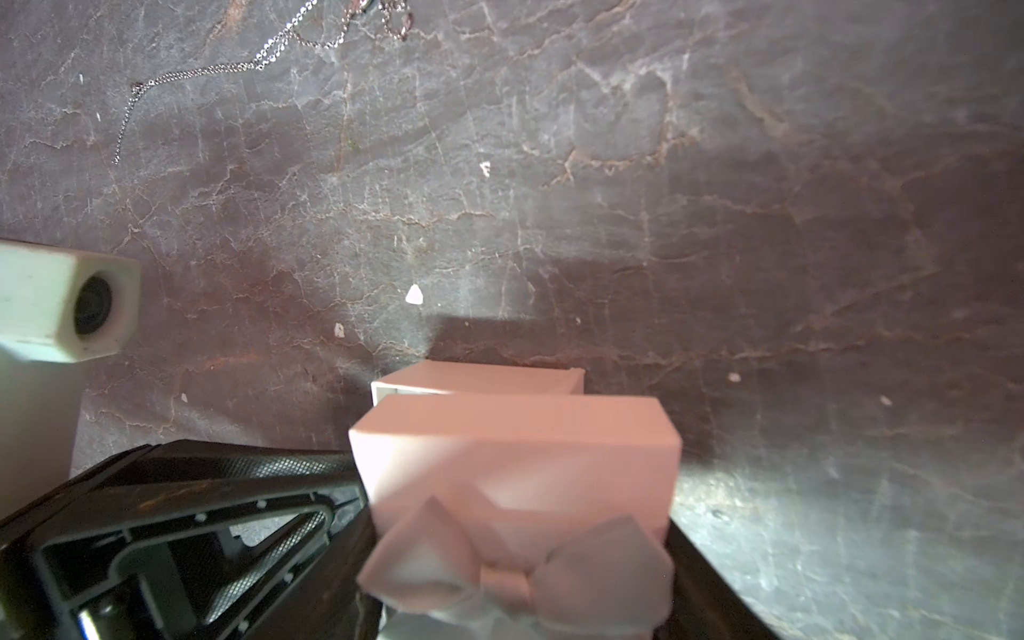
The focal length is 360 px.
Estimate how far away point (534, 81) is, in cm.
13.2
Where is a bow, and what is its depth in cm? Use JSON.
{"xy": [435, 585], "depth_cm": 7.1}
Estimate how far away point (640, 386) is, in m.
0.13
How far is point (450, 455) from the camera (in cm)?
7.8
